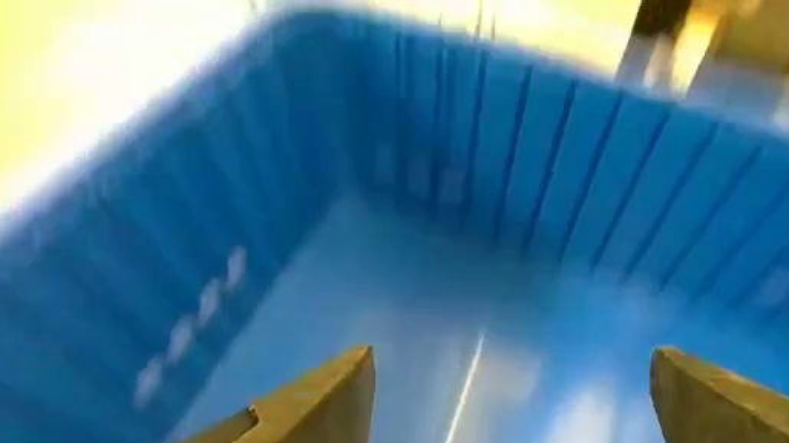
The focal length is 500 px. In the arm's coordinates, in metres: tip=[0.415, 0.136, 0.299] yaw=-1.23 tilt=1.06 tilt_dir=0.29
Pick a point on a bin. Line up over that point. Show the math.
Bin: at (481, 382)
Where the gripper would land: below the picture
Offset right in the picture ≈ 0.020 m
Offset up in the picture ≈ 0.136 m
Picture right, in the arm's axes = (cos(yaw), sin(yaw)) = (cos(-1.23), sin(-1.23)) = (0.334, -0.942)
Picture up, in the arm's axes = (-sin(yaw), cos(yaw)) = (0.942, 0.334)
Move = offset right · picture right + offset up · picture up = 0.020 · (0.334, -0.942) + 0.136 · (0.942, 0.334) = (0.135, 0.027) m
Goal = tip + move = (0.415, 0.136) + (0.135, 0.027) = (0.550, 0.163) m
Distance to move = √(0.135² + 0.027²) = 0.138 m
Lined up already (within 0.02 m)? 0.138 ≥ 0.02, so no
